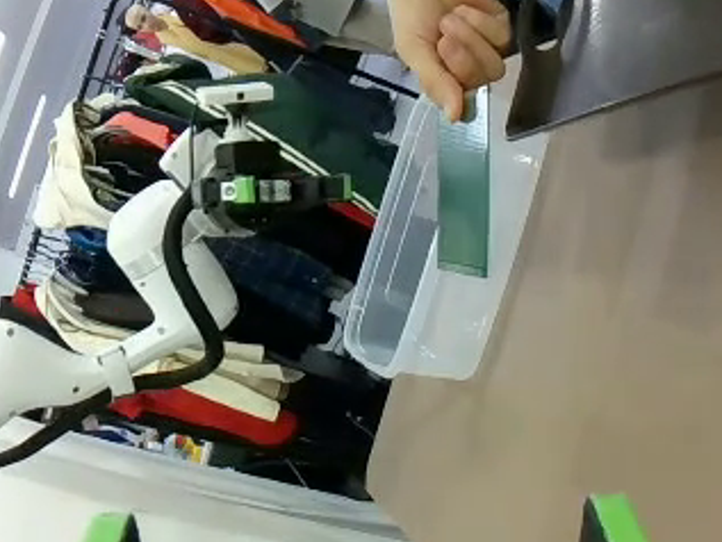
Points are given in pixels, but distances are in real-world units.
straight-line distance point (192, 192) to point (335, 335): 1.33 m.
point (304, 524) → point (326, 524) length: 0.08 m.
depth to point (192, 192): 0.83 m.
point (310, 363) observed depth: 2.18 m.
